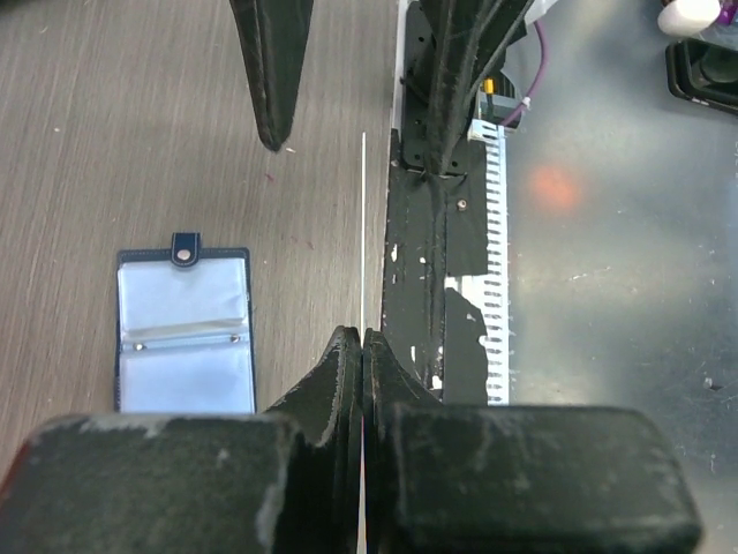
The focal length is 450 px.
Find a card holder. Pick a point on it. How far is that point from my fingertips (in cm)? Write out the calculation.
Where the fingertips would meet: pixel (360, 335), depth ≈ 14.9 cm
Card holder: pixel (186, 346), depth ≈ 35.6 cm
Ahead = object depth − fingertip depth = 35.6 − 14.9 = 20.7 cm
Right of the fingertips ≈ -14.2 cm
Down from the fingertips ≈ 3.5 cm
Distance = √(ahead² + right² + down²) = √(20.7² + (-14.2)² + 3.5²) = 25.3 cm
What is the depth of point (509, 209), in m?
0.470
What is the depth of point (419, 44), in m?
0.478
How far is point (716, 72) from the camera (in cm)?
56.4
